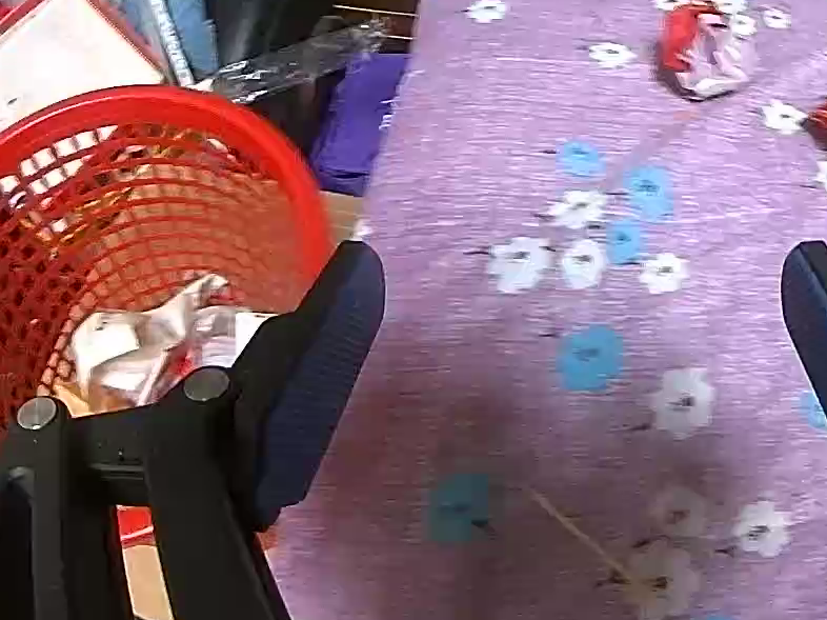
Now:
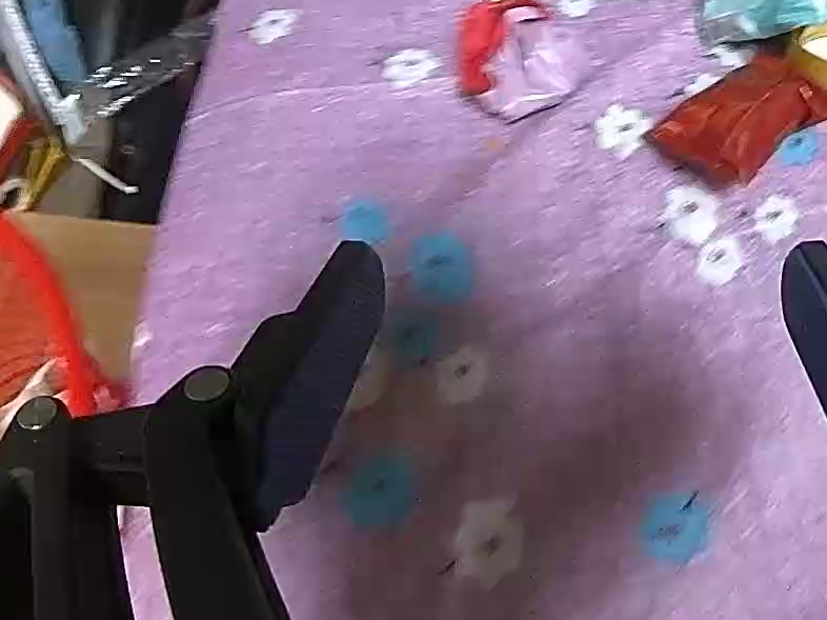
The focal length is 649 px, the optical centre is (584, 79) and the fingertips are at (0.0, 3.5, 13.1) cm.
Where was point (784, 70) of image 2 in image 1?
out of view
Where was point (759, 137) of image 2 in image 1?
out of view
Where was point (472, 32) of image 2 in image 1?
[675, 25]
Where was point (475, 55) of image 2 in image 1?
[676, 43]
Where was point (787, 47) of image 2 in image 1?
out of view
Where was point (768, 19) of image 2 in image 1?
out of view
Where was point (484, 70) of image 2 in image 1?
[680, 57]
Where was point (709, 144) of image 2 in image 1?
out of view
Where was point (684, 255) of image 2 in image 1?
out of view
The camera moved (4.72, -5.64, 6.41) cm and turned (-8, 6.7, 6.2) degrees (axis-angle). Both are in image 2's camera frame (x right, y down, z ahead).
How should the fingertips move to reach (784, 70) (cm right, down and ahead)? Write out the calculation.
Same point in image 1: out of view, so can't triangulate
Estimated depth ≈ 26.6 cm
Right of the camera ≈ 8.5 cm
Down from the camera ≈ -0.4 cm
Offset = (right, down, depth) - fingertips = (8.5, -0.4, 26.6) - (0.0, 3.5, 13.1) = (8.5, -3.9, 13.5) cm
Would the fingertips close on that exact spot? no
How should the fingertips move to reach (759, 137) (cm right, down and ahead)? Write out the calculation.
Same point in image 1: out of view, so can't triangulate
Estimated depth ≈ 23.8 cm
Right of the camera ≈ 6.6 cm
Down from the camera ≈ 2.2 cm
Offset = (right, down, depth) - fingertips = (6.6, 2.2, 23.8) - (0.0, 3.5, 13.1) = (6.6, -1.3, 10.7) cm
Would the fingertips close on that exact spot? no
